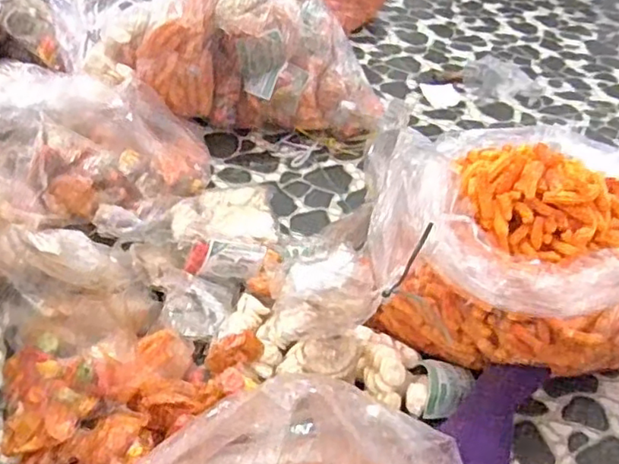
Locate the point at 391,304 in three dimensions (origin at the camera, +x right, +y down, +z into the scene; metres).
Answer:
(0.117, 0.104, 0.868)

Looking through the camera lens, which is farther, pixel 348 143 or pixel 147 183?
pixel 348 143

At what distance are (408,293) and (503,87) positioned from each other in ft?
2.757

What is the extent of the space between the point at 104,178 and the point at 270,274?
0.367 meters

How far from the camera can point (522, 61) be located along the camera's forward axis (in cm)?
165.0

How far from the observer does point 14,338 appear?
83.1cm

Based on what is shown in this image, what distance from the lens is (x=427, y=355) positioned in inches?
34.08

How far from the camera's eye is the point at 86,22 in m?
1.112

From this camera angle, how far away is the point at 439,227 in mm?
741

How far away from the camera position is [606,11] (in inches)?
77.21

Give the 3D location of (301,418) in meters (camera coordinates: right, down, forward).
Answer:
(-0.007, 0.152, 0.491)

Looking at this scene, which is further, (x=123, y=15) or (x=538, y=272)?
(x=123, y=15)

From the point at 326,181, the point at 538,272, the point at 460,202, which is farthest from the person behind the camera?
the point at 326,181

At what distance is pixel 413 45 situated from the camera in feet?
5.502

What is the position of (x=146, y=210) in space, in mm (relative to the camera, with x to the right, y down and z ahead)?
(-269, -35, 981)

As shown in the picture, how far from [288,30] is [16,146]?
52.5 cm

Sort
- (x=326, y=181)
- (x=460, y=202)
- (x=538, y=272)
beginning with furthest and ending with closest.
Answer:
1. (x=326, y=181)
2. (x=460, y=202)
3. (x=538, y=272)

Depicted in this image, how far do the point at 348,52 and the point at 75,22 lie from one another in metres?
0.538

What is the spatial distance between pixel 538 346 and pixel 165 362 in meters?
0.473

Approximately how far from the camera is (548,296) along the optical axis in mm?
696

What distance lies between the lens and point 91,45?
110.7 centimetres

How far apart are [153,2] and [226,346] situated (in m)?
0.662

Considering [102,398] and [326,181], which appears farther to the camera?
[326,181]
